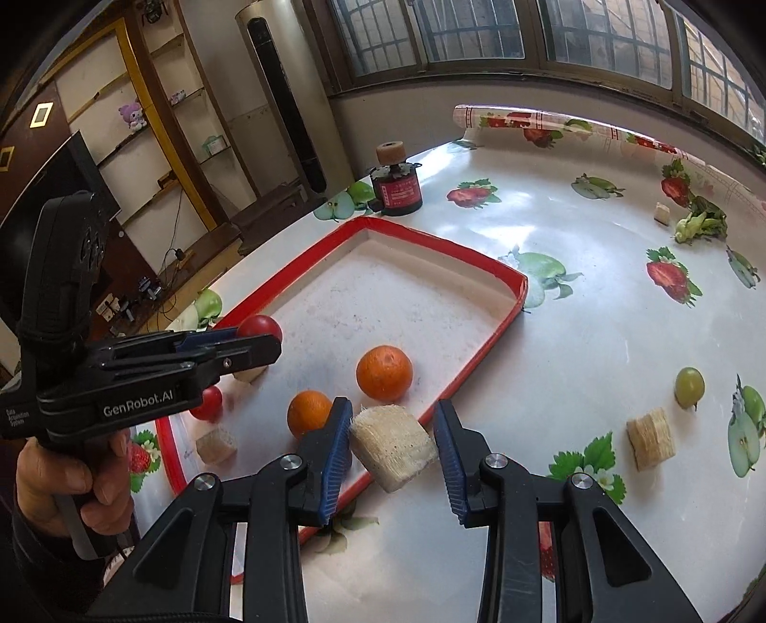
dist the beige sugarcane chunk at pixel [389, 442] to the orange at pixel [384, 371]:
7.9 cm
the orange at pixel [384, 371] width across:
3.5 cm
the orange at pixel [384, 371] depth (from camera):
17.9 cm
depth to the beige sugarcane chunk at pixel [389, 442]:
10.2 cm
